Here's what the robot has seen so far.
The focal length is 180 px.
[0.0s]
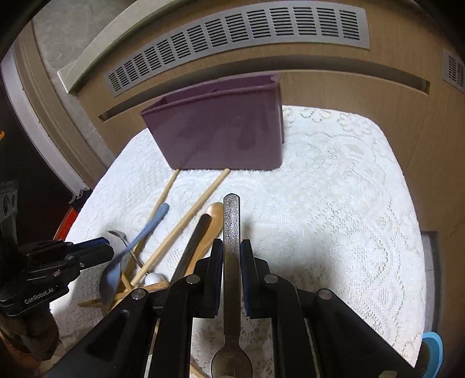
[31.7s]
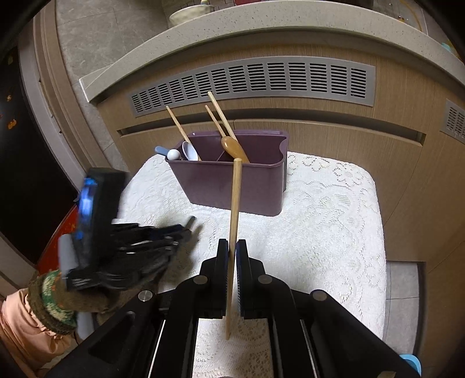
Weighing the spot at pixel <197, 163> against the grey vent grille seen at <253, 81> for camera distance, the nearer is the spot at pixel <197, 163>.
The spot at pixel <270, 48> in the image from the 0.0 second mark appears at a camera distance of 0.211 metres.
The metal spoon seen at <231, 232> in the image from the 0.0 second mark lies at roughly 0.116 metres from the camera.
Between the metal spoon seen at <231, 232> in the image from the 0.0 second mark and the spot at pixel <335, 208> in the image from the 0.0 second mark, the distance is 0.118 metres.
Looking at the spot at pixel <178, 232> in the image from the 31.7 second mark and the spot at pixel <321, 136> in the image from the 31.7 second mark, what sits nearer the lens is the spot at pixel <178, 232> in the image from the 31.7 second mark.
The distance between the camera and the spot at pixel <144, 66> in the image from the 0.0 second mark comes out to 0.275 metres.
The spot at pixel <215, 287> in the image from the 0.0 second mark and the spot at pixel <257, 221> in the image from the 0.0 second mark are 0.113 metres apart.
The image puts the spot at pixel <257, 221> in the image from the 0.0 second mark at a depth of 0.181 metres.
